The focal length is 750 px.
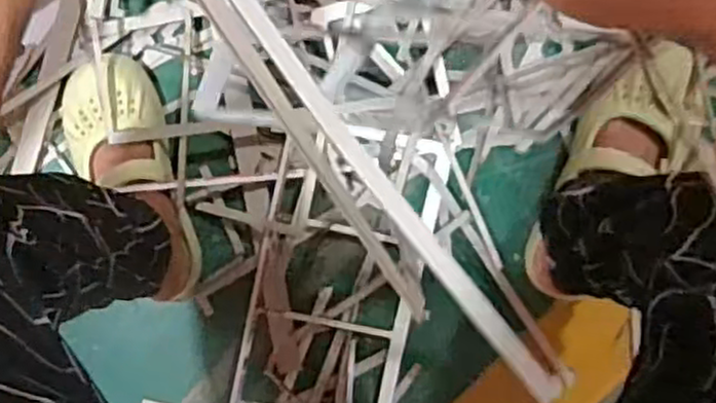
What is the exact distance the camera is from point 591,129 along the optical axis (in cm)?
74.2

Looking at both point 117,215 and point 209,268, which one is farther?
point 209,268

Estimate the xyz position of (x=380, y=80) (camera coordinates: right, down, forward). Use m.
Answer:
(0.018, -0.116, 0.736)

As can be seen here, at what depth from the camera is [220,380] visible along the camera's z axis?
30.33 inches

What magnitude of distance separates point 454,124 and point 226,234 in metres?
0.248

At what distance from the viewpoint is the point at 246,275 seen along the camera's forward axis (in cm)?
76.0

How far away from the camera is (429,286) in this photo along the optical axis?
780 millimetres

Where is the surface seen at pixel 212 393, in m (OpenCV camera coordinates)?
(-0.153, 0.200, 0.771)

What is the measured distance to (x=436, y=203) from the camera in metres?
0.767

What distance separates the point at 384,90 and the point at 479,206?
0.146m

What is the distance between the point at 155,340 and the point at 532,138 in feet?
1.409

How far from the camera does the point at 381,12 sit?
2.380ft

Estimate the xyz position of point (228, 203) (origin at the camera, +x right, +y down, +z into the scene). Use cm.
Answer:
(-13.2, 0.2, 74.8)

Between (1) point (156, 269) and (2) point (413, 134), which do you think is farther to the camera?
(2) point (413, 134)

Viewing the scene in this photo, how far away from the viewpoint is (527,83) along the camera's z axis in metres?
0.762

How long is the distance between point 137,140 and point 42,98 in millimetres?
117

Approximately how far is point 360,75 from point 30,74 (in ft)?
1.087

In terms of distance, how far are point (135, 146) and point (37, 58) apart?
0.145m

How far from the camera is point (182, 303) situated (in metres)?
0.764

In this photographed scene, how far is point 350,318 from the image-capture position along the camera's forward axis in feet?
2.550

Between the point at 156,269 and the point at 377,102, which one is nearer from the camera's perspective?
the point at 156,269
